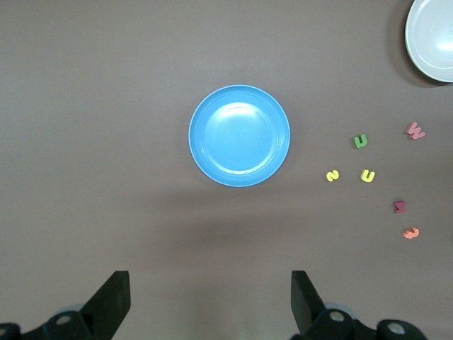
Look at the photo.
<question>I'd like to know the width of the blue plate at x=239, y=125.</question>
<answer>7.7 inches</answer>
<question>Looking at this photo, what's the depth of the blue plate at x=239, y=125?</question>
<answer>21.5 inches</answer>
